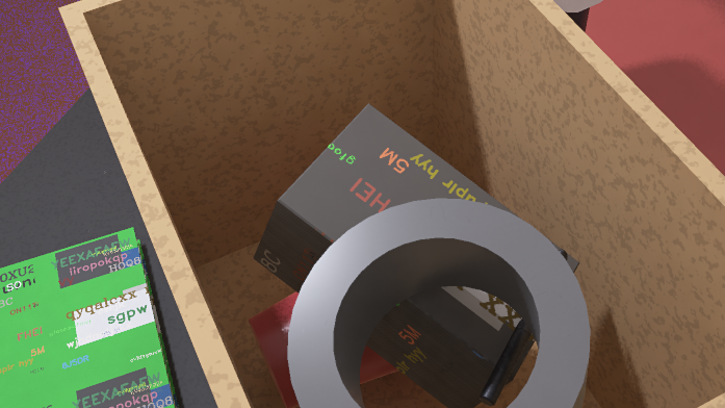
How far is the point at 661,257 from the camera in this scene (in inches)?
13.81

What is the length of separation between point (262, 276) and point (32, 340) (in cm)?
14.6

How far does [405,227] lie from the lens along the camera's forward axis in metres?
0.323

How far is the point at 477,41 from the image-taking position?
44.0cm

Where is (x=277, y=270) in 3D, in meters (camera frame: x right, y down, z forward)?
(-0.042, 0.033, 0.414)

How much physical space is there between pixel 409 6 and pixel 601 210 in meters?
0.168

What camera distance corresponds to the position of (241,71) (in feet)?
1.485

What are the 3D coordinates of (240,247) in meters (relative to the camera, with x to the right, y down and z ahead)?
(-0.082, 0.029, 0.564)

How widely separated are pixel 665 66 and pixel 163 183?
15.80 inches

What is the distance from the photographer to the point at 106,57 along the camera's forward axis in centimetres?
40.9

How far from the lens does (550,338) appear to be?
29.0 cm

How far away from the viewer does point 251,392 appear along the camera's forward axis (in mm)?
501

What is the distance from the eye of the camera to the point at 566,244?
43.5 centimetres

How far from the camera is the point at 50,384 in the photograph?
501mm

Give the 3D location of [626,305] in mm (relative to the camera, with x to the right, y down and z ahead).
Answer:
(129, 50, 398)
